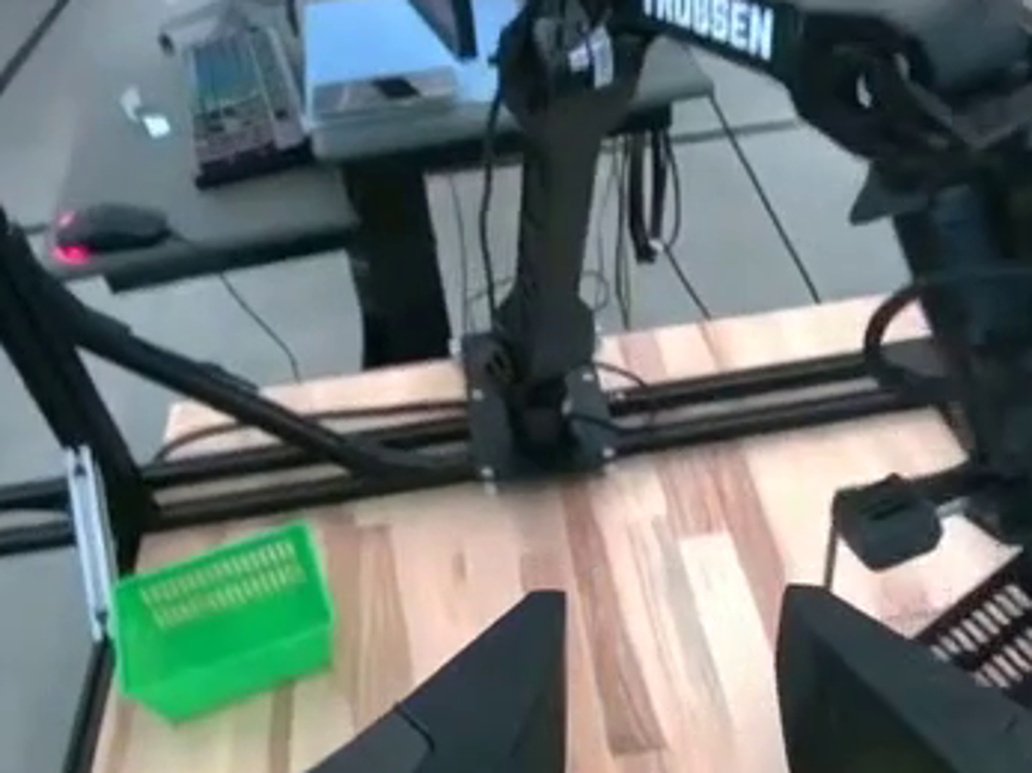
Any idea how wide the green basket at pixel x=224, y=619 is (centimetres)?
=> 15.6 centimetres
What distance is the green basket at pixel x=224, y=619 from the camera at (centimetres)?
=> 77.4 centimetres
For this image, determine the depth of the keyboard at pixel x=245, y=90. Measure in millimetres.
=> 1317 millimetres
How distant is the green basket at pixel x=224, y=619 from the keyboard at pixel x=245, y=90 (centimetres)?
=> 85.5 centimetres
